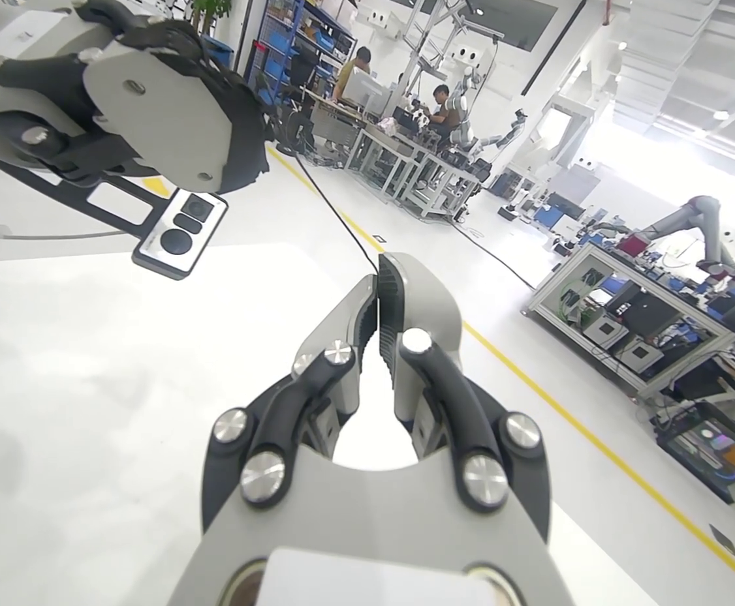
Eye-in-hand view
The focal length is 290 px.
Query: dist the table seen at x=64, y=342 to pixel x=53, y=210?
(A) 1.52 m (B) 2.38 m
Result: (A)
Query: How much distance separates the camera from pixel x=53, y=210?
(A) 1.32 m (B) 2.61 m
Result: (A)
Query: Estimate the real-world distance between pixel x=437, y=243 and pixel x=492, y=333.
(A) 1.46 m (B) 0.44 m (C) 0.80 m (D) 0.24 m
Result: (A)
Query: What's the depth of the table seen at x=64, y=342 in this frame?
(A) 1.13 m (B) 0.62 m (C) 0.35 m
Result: (C)
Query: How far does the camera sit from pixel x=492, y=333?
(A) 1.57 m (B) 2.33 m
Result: (B)
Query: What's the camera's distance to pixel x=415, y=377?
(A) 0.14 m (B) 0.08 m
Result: (B)
